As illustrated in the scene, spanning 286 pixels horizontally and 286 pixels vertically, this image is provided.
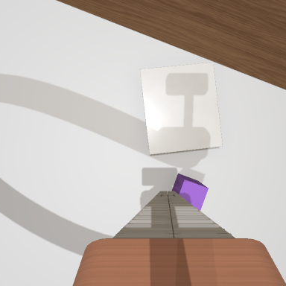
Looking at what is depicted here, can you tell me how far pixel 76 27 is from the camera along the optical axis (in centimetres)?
42.1

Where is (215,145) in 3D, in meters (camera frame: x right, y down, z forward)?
(0.147, 0.005, 0.381)

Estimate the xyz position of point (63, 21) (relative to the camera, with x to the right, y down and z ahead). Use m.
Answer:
(-0.168, -0.258, 0.422)

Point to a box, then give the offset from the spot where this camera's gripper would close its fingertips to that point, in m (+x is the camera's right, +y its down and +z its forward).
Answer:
(181,108), offset (0.059, -0.109, 0.239)

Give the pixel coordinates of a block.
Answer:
(190, 190)

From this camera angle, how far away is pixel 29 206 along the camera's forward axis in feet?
1.380

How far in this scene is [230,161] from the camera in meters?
0.410

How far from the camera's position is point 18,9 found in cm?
42.4

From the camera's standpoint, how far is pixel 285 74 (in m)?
1.181

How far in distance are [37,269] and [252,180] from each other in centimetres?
49.4

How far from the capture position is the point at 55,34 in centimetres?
42.2

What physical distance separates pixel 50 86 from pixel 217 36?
116.2cm

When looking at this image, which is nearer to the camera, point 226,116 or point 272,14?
point 226,116

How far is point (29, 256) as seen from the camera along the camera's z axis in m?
0.420

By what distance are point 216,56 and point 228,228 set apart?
1112mm

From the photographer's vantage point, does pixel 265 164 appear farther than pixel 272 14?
No

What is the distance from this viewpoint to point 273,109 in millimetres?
408

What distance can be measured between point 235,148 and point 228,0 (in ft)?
4.107
